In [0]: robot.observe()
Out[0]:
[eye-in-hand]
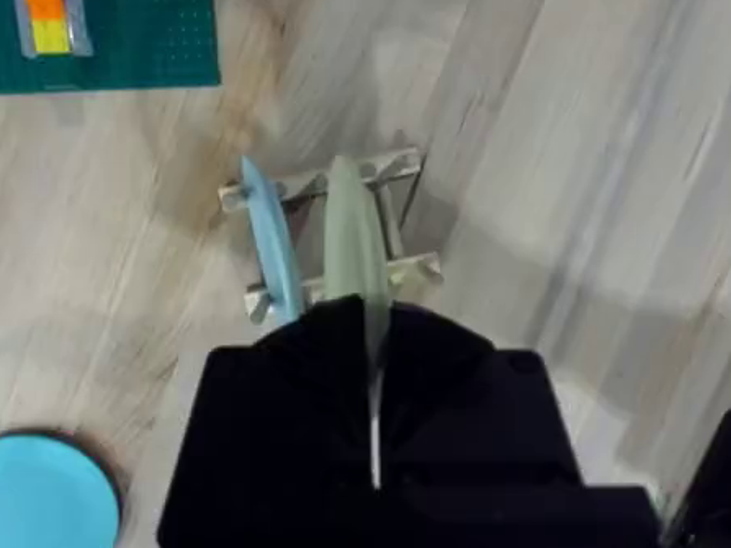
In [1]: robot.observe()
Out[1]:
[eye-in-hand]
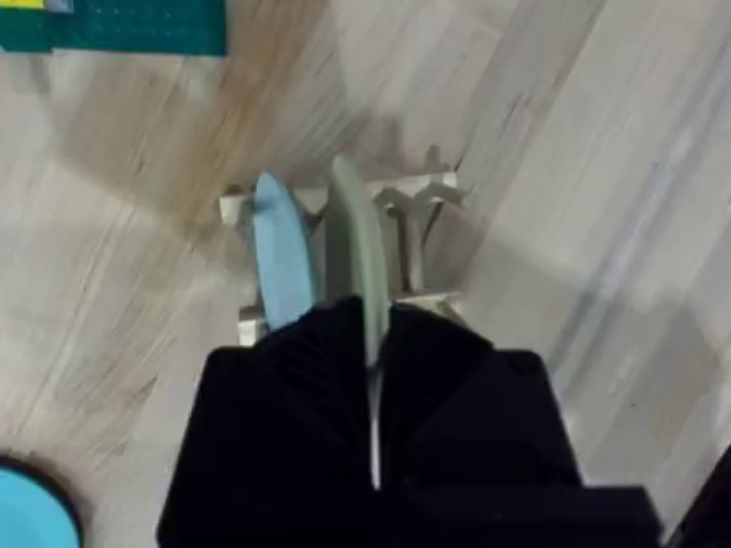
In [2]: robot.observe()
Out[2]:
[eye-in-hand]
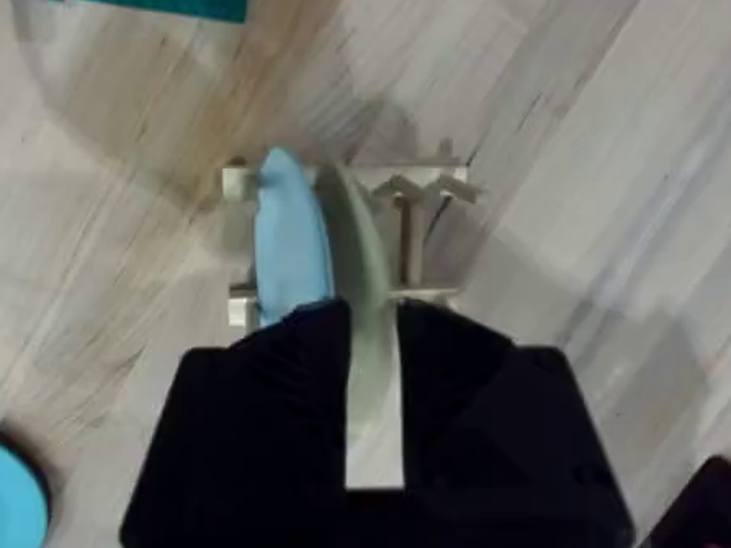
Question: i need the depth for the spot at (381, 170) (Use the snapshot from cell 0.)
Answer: Approximately 37.7 cm

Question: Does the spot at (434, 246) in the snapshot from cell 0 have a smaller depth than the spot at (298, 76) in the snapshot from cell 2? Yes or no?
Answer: No

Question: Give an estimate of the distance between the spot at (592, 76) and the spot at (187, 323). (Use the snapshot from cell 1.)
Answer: Approximately 26.7 cm

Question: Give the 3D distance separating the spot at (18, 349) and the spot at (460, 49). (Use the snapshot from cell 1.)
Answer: Approximately 28.5 cm

